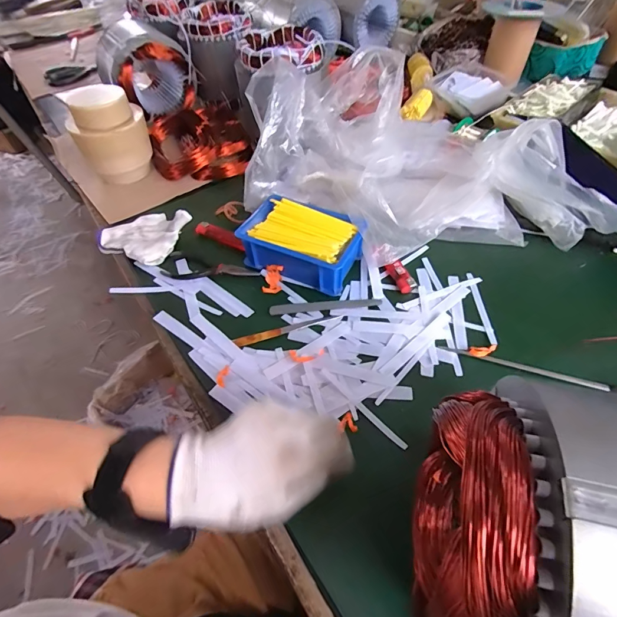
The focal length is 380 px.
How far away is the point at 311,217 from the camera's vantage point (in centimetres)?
48.8

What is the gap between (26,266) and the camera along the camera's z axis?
1761 millimetres

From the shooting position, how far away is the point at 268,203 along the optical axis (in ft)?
1.678

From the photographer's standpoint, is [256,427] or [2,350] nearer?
[256,427]

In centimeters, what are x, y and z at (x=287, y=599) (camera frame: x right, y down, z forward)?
(-2.6, 36.6, 47.2)

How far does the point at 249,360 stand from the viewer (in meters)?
0.415

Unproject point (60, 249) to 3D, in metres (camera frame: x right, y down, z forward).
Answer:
(-1.188, -0.284, 1.797)

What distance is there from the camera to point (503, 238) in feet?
1.685

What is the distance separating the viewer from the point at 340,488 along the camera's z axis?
0.319 meters

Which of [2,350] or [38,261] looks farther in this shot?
[38,261]

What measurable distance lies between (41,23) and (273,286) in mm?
1499

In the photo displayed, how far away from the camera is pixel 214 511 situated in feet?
0.823

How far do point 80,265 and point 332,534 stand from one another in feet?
6.008

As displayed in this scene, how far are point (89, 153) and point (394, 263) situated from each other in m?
0.513

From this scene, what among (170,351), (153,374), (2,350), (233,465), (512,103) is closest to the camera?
(233,465)

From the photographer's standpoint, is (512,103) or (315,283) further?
(512,103)

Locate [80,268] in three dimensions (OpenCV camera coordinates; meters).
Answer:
(-1.052, -0.186, 1.731)

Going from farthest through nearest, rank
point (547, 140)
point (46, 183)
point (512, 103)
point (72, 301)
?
point (46, 183) > point (72, 301) > point (512, 103) > point (547, 140)

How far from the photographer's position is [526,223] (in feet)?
1.775

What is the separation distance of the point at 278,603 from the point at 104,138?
0.702 meters

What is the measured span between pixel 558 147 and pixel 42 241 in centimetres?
216.8

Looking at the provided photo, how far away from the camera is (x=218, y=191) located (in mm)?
654

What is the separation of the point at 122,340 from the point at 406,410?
52.18 inches
